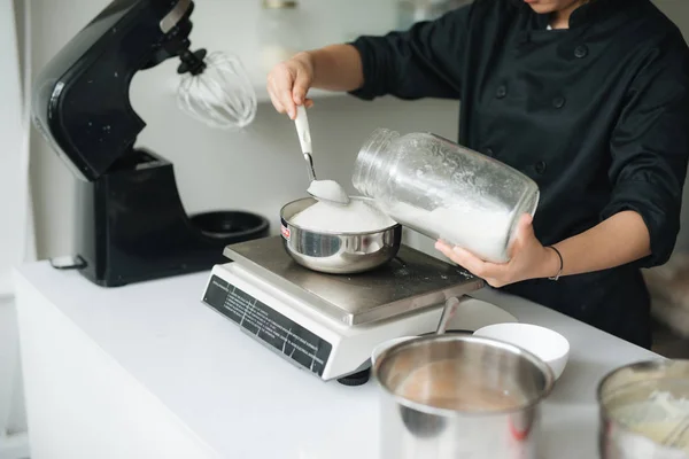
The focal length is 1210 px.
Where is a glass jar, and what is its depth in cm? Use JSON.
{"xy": [444, 191], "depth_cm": 146.0}
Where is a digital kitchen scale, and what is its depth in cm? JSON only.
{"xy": [332, 305], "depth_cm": 151.5}
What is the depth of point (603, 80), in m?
1.766
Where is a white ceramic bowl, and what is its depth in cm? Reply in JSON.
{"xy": [533, 342], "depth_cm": 154.7}
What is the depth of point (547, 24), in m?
1.840
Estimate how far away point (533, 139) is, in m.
1.843
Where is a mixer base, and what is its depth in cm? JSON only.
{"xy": [149, 226], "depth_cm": 186.7}
